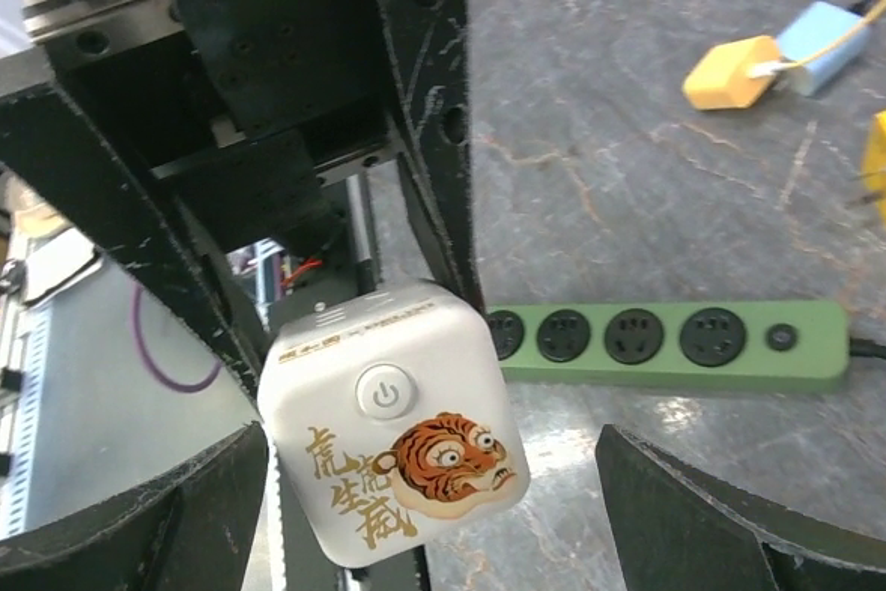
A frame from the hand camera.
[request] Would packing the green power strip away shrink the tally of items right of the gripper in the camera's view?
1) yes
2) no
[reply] 1)
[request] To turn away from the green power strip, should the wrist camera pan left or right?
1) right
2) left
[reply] 2)
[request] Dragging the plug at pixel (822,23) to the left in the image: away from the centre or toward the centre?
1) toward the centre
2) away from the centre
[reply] 1)
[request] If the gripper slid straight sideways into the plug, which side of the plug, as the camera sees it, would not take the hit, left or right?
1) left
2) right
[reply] 2)
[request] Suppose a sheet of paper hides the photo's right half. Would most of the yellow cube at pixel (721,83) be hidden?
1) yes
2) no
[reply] 1)
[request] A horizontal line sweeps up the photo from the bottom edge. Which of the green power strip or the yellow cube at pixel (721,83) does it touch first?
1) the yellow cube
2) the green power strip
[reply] 2)
